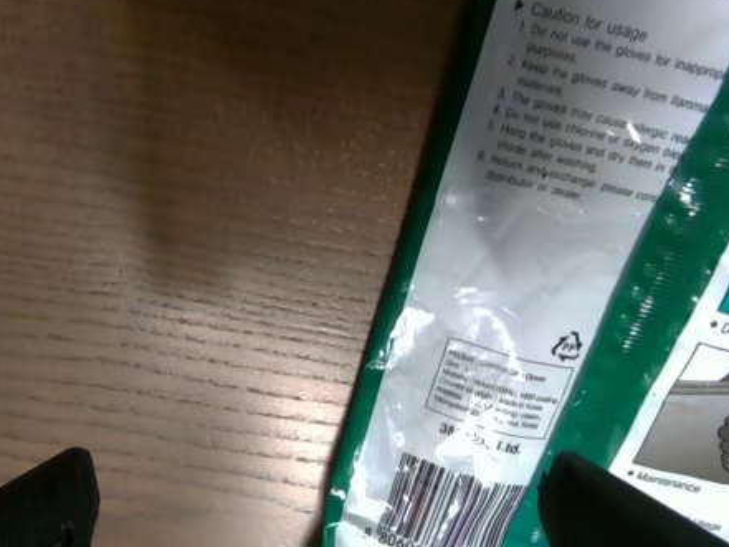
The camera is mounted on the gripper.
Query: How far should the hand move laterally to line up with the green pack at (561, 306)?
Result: Right: 6.1 cm
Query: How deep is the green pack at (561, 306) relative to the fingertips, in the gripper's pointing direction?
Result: 4.6 cm
